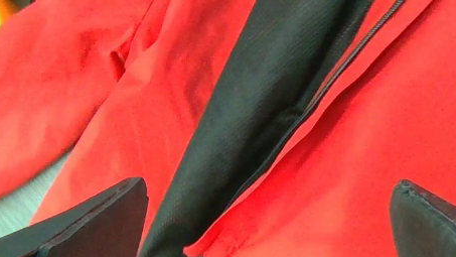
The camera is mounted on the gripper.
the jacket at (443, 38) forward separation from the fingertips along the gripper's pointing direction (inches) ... 4.3
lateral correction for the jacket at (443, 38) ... right
